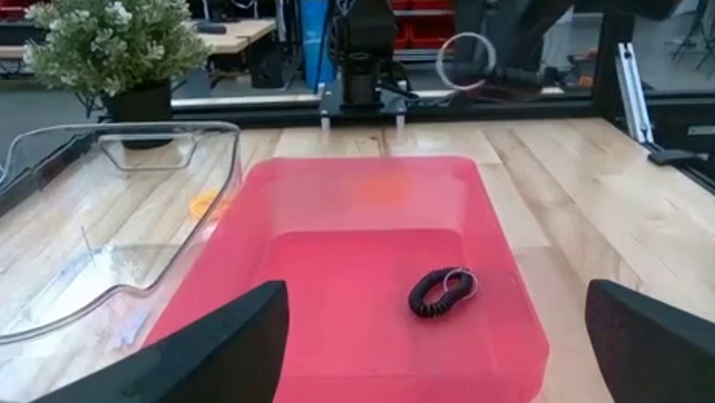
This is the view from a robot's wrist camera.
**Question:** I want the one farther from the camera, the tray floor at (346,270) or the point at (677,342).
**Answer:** The tray floor at (346,270)

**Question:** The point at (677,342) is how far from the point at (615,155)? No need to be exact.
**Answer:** 24 inches

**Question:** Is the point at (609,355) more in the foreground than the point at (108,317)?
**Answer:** Yes

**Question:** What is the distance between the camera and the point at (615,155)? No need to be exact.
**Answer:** 24 inches

